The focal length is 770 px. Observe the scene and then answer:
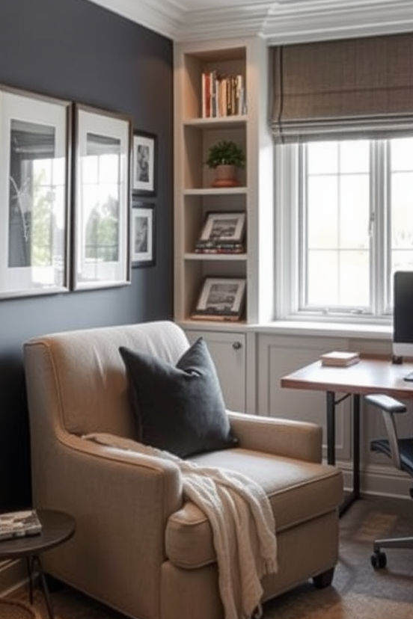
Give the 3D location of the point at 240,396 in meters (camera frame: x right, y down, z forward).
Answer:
(0.19, 0.47, 4.25)

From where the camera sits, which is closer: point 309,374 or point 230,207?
point 309,374

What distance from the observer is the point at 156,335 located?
3.41 metres

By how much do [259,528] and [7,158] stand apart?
1.67m

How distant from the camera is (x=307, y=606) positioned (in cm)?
288

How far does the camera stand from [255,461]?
3.01m

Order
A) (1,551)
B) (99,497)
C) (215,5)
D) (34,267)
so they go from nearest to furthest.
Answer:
(1,551), (99,497), (34,267), (215,5)

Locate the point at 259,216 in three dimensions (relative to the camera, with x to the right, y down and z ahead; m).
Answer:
(0.29, -0.51, 4.20)

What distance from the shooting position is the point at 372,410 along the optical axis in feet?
13.2

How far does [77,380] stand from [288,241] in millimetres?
1886

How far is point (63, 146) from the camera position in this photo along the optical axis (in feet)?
10.9

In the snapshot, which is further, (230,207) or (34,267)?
(230,207)

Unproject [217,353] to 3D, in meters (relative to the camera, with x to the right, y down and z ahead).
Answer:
(0.06, 0.24, 4.29)

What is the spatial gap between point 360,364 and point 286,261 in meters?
0.99

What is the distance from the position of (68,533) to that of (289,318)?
7.51 feet

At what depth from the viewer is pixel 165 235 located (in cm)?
429

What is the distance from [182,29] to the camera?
4.21 m

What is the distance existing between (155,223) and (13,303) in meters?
1.24

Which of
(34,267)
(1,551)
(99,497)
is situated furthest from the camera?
(34,267)

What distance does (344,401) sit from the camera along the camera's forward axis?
409 cm

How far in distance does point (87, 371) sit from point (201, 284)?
161 cm

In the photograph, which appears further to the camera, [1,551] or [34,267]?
[34,267]

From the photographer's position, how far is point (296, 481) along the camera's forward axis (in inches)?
112
